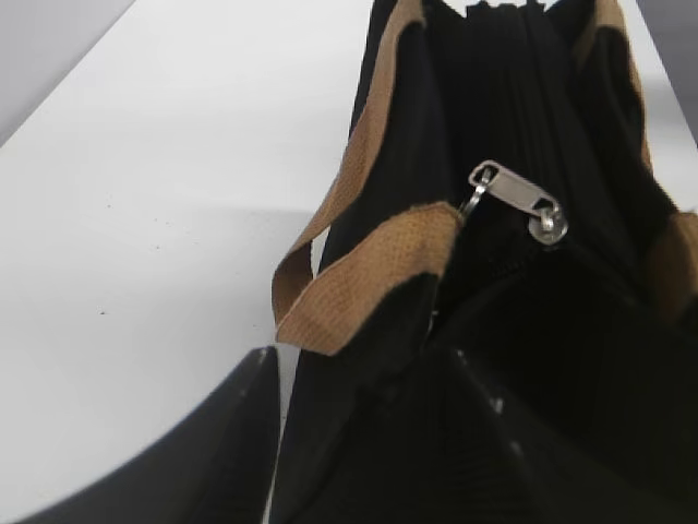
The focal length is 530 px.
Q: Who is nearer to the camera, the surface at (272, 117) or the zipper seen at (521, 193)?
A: Pretty sure it's the zipper seen at (521, 193).
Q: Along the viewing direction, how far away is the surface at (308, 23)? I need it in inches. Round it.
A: Depth: 24 inches.
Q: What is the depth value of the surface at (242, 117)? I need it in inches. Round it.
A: Around 20 inches.
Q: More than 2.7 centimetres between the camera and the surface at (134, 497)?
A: Yes.
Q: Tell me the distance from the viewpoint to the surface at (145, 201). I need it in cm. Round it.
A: Roughly 43 centimetres.
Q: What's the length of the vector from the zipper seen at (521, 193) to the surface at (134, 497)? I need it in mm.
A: Somewhere around 105 millimetres.
